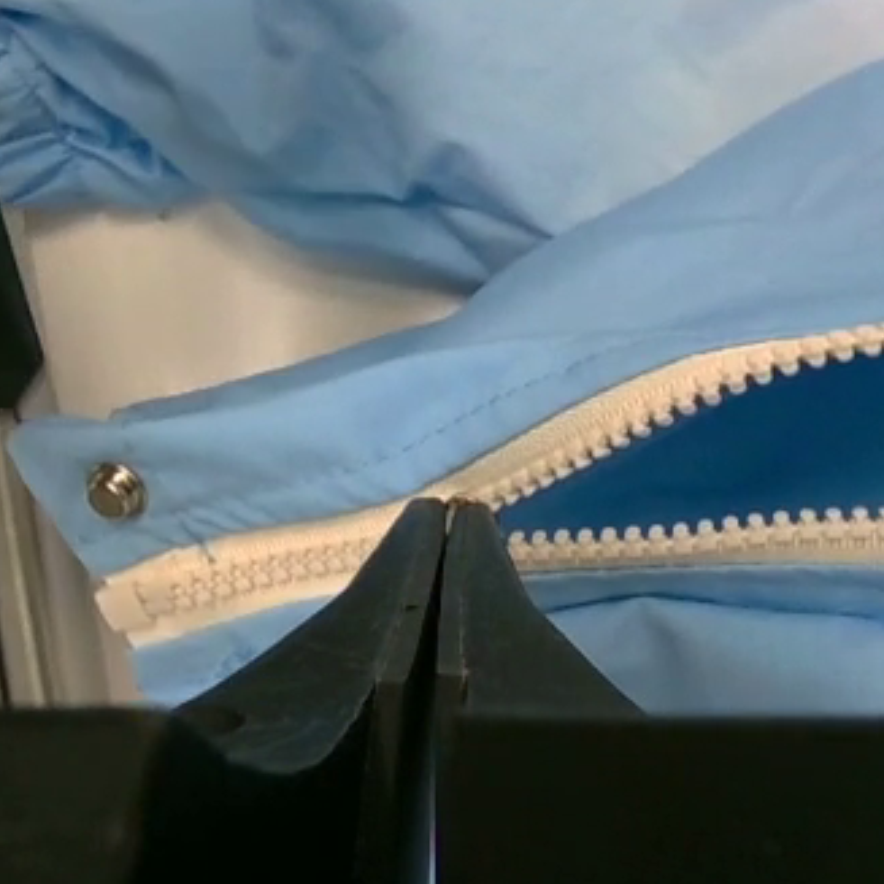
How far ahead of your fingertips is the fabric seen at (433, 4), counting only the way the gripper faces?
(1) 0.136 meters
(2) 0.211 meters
2

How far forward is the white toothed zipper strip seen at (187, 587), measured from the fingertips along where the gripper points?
0.005 meters

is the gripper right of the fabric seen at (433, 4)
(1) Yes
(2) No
1

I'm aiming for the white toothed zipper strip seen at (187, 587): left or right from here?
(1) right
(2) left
2

